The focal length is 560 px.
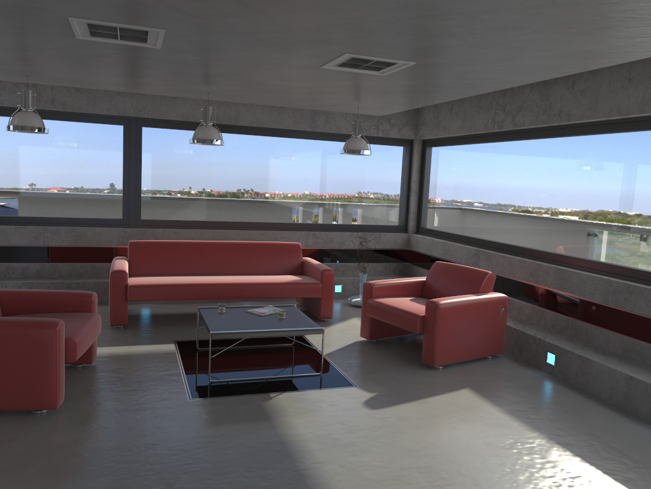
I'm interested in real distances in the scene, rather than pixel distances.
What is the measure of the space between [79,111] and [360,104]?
144 inches

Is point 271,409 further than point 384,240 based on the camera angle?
No

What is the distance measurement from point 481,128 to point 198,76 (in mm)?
3761

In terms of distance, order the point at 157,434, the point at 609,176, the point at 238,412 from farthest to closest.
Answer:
the point at 609,176
the point at 238,412
the point at 157,434

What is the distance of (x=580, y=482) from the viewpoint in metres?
3.44

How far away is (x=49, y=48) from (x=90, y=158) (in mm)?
3376

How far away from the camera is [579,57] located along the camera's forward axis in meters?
3.75

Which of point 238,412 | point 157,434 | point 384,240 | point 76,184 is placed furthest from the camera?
point 384,240

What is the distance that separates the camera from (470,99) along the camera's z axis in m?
7.45

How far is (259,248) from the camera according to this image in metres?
7.46

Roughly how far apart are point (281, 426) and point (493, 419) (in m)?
1.62

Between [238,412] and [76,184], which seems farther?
[76,184]

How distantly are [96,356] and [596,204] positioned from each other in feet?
16.7

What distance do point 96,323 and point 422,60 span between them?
10.9 feet

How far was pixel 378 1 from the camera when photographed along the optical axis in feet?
9.21

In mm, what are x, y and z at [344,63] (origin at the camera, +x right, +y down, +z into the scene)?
(149, -1435, 4472)

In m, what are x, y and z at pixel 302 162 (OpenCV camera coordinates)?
(-0.35, -1.24, 8.48)

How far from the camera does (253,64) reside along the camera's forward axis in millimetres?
4541

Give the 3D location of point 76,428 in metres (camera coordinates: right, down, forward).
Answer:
(-1.68, 1.24, 3.80)

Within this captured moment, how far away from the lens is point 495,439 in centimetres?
397

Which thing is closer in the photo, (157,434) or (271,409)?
(157,434)

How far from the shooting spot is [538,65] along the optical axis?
13.3 feet

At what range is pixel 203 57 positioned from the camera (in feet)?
14.3
